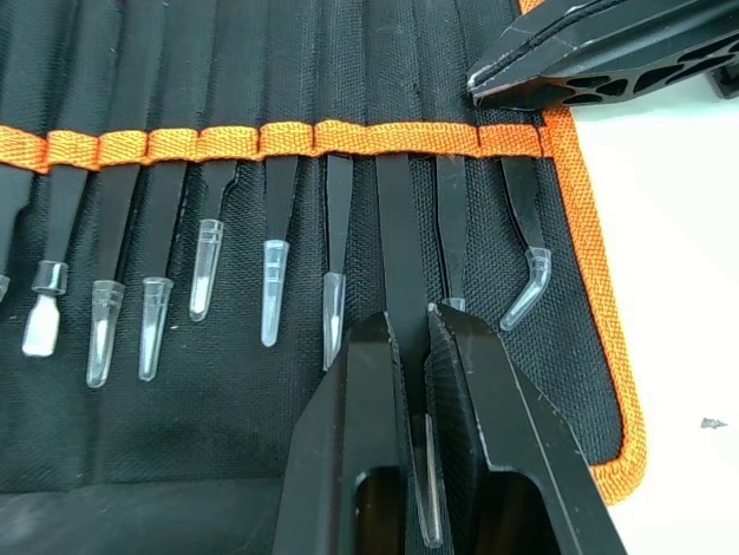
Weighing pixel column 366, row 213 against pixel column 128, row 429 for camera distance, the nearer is pixel column 128, row 429.
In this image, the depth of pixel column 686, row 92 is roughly 0.137m.
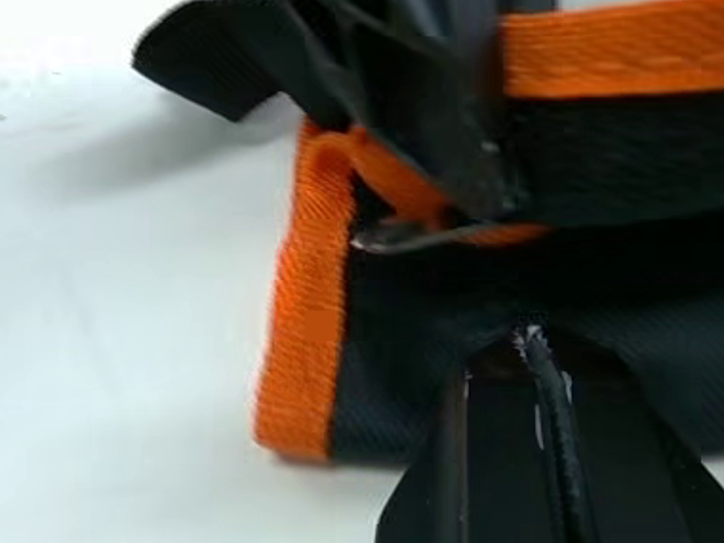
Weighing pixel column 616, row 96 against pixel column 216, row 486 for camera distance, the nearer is pixel column 616, row 96.
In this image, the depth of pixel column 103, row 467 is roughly 0.102m.
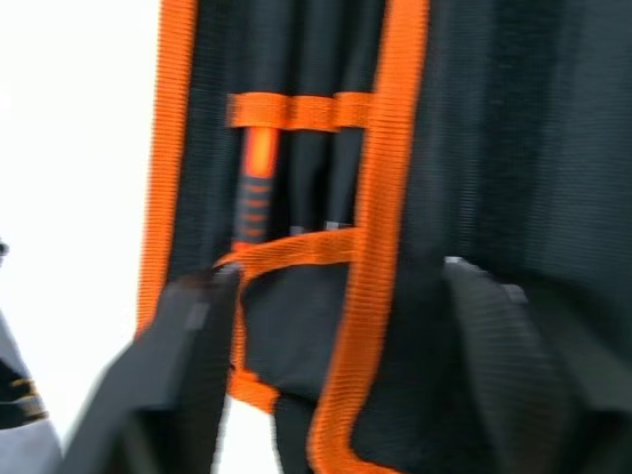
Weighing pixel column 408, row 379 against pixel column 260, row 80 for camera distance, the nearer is pixel column 408, row 379.
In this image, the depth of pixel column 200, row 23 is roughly 0.144m.
